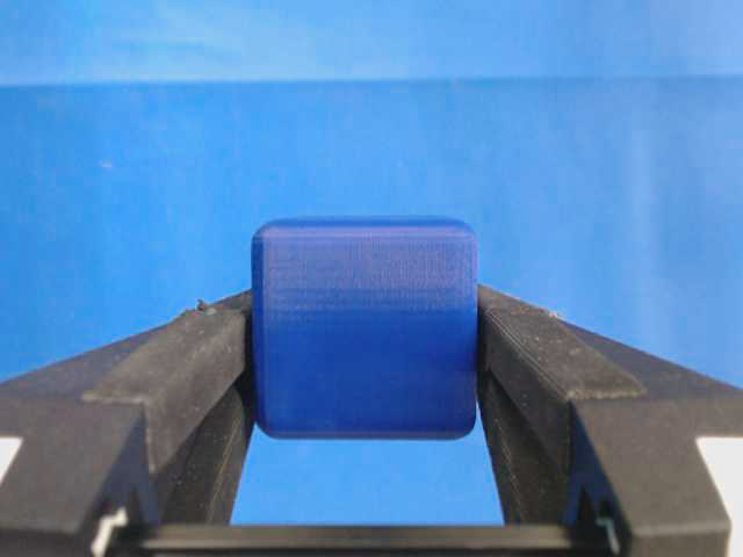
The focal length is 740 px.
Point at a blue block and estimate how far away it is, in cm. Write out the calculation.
Pixel: (365, 302)
Edge pixels: (252, 327), (476, 327)
Size in the image = 476 - 252 = 224 px
Physical size ≈ 4.1 cm
Depth = focal length · physical size / size in the image = 740 · 4.1 / 224 = 13.5 cm
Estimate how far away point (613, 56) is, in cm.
34.5
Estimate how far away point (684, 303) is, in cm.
34.8
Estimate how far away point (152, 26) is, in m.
0.347
